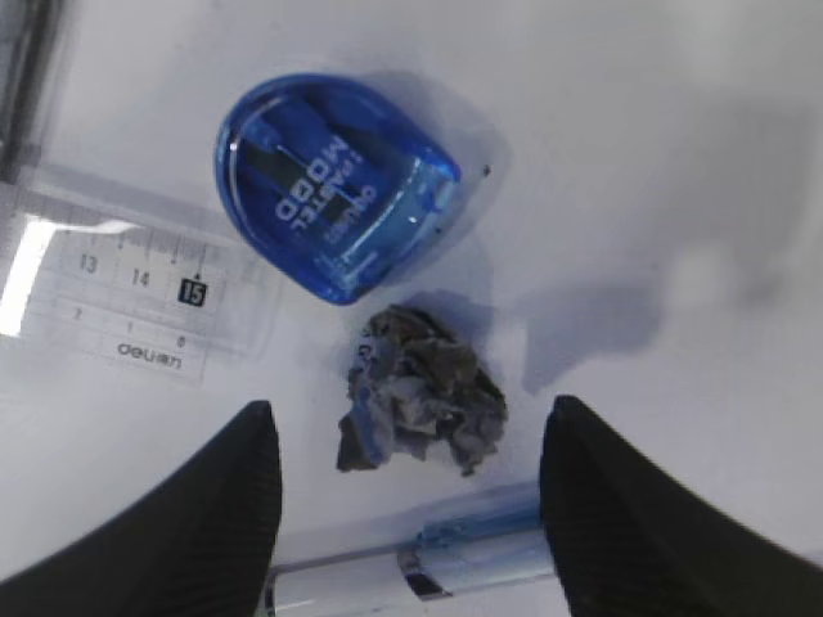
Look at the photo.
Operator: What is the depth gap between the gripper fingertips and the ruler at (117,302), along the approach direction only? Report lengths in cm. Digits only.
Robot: 1.5
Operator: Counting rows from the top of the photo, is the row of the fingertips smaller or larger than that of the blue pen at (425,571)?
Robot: smaller
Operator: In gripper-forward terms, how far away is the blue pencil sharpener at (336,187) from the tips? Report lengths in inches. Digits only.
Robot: 0.3
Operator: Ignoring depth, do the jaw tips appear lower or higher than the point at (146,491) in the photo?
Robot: higher
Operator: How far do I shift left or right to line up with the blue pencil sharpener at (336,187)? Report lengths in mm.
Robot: left by 12
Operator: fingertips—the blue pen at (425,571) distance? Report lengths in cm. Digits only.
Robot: 4.6
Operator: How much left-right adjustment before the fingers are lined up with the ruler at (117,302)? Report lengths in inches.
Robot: left by 2.3
